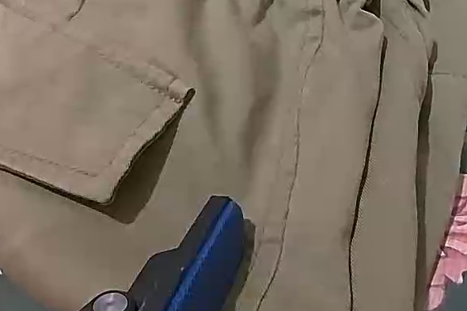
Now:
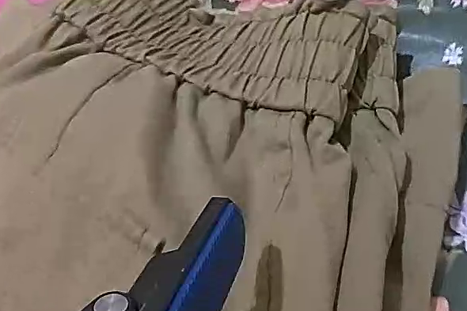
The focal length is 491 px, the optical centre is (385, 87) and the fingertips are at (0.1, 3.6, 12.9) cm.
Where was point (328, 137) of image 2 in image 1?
[361, 4]
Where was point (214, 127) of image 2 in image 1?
out of view
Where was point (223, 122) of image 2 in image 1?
out of view
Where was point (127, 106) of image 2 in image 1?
out of view
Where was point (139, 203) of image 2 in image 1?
[168, 53]
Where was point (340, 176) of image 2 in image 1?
[372, 39]
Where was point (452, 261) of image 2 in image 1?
out of view
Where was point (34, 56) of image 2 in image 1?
out of view
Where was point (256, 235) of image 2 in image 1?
[284, 92]
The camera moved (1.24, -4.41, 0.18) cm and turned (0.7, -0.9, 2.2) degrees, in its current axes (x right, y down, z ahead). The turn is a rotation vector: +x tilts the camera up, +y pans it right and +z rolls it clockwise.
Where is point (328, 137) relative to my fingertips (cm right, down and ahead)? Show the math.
Match in image 1: (361, 4)
Lens distortion: small
With the camera's turn undone = (361, 4) rotated by (-0.7, 0.9, -2.2) degrees = (366, 11)
Shift in y = 11 - 137 = -126 px
Pixels from centre = 11 - 87 = -76 px
Depth = (focal length * move down - pixels from centre * move ahead) / shift = (491 * (-4.41) - (-76) * 0.18) / (-126) = (-2165.31 - (-13.68)) / (-126) = -2151.63 / (-126) = 17.1 cm
Right of the camera = (x - centre x) * depth / focal length = (328 - 385) * 17.1 / 491 = -2.0 cm
Down from the camera = (y - centre y) * depth / focal length = (137 - 87) * 17.1 / 491 = 1.7 cm
Offset = (right, down, depth) - fingertips = (-2.0, 1.7, 17.1) - (0.1, 3.6, 12.9) = (-2.1, -1.9, 4.2) cm
Between the fingers? no
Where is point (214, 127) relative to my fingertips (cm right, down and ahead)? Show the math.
Match in image 1: out of view, so can't triangulate
Depth ≈ 17.3 cm
Right of the camera ≈ -6.3 cm
Down from the camera ≈ 1.5 cm
Offset = (right, down, depth) - fingertips = (-6.3, 1.5, 17.3) - (0.1, 3.6, 12.9) = (-6.4, -2.1, 4.4) cm
Between the fingers? no
